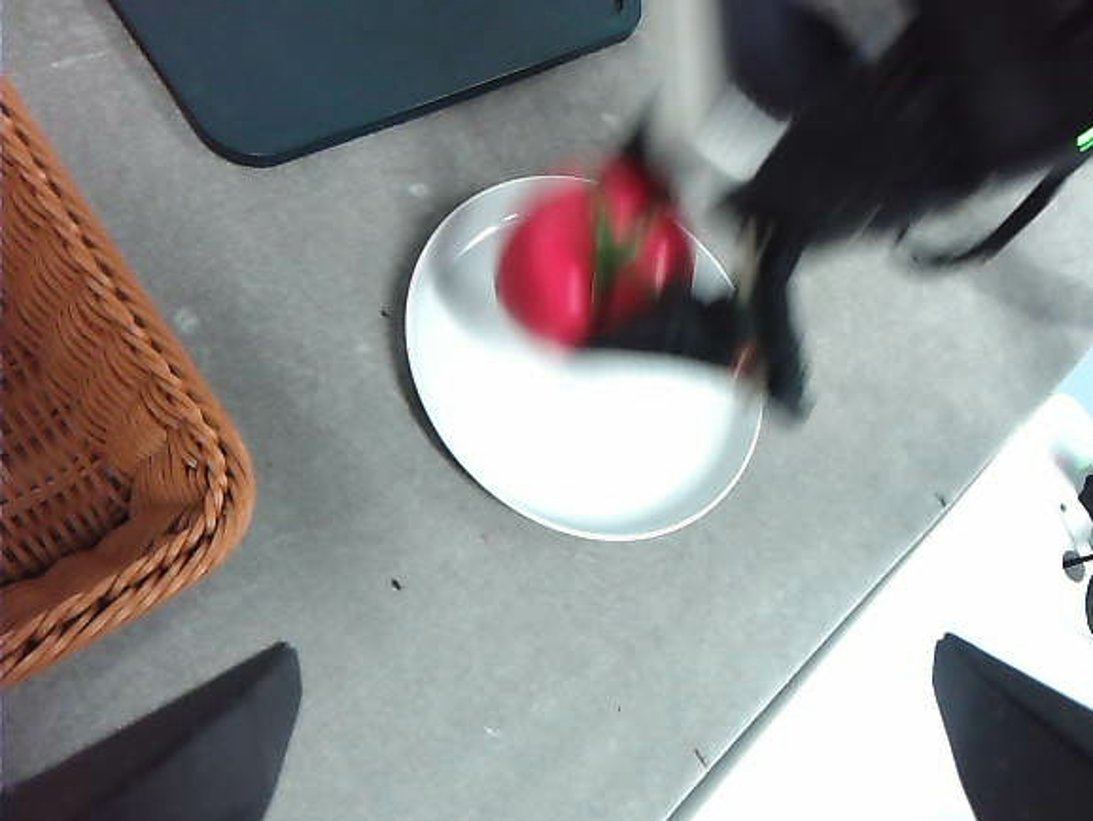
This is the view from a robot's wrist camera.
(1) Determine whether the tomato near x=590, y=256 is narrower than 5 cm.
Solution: no
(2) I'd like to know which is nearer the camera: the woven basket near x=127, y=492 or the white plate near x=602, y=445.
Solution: the woven basket
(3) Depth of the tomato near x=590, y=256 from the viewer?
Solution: 29.3 cm
